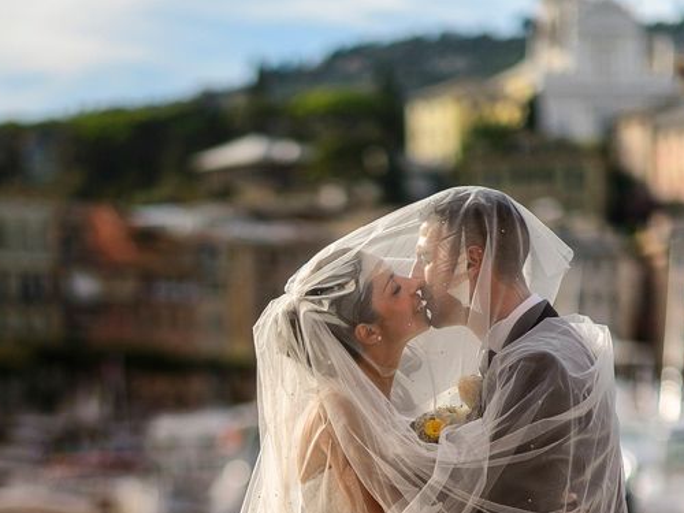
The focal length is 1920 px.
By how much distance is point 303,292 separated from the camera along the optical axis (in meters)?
2.34

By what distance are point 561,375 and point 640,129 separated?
71997mm

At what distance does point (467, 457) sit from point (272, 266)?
56054 millimetres

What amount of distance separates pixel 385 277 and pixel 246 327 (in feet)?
183

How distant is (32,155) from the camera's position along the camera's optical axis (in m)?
70.2

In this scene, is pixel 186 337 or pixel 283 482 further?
pixel 186 337

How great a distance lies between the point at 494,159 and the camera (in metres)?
70.0

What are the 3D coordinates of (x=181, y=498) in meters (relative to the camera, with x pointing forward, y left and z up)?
(24.35, 2.05, -3.08)

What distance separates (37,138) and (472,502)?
232ft

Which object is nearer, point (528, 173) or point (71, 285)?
point (71, 285)

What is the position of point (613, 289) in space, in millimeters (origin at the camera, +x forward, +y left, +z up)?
(60023, -8494, -1027)

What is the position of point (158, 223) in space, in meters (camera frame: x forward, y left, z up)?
(61.92, 5.94, 1.06)

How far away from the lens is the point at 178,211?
6686cm

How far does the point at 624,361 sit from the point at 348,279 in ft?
164

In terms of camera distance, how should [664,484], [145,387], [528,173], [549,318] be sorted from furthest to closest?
[528,173] > [145,387] > [664,484] > [549,318]

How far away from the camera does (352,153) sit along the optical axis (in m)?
73.0

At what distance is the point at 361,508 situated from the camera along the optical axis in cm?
225

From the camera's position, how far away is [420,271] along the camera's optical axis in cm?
225

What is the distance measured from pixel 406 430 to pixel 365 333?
0.42 feet

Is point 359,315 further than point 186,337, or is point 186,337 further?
point 186,337

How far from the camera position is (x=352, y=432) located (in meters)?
2.24

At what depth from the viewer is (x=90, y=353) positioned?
188ft

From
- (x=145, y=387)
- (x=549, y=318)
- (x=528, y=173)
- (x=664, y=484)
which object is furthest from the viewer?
(x=528, y=173)
